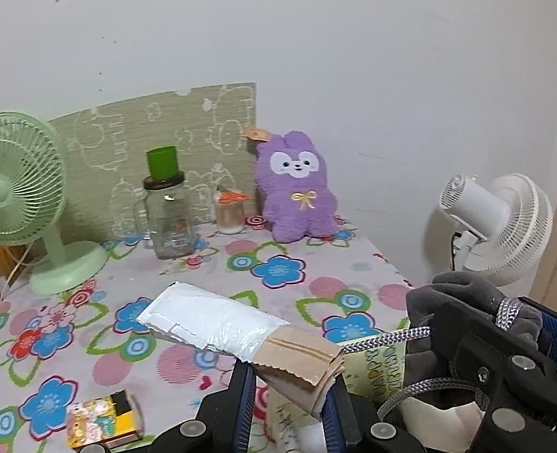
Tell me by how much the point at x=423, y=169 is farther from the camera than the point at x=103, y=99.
Estimated 8.6 inches.
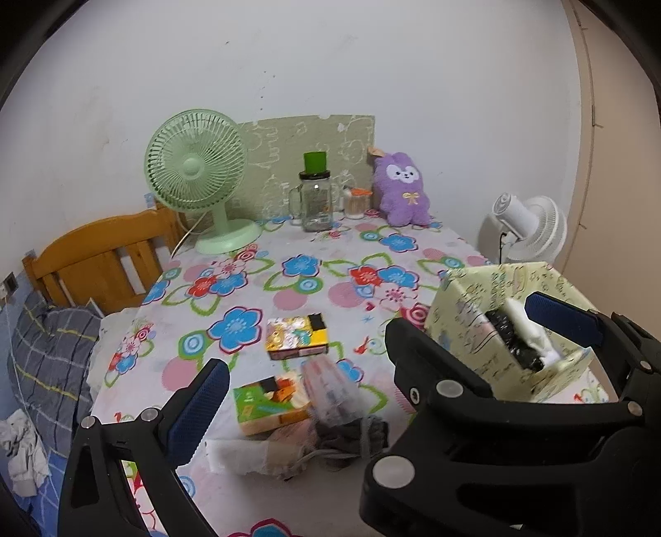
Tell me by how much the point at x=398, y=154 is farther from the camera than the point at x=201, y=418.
Estimated 21.7 inches.
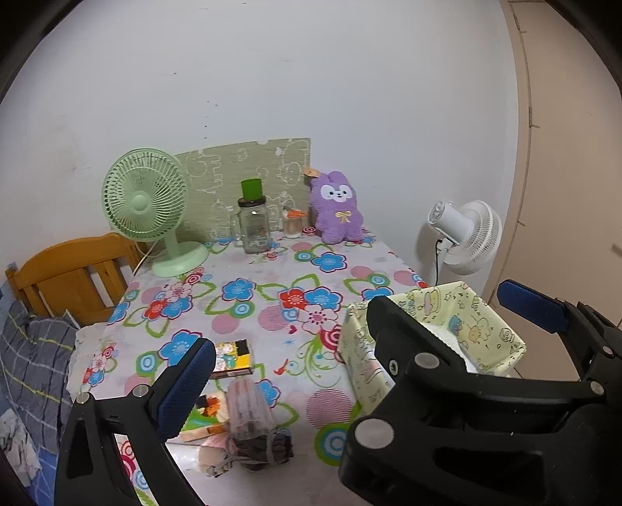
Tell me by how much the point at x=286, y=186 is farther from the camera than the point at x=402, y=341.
Estimated 24.1 inches.
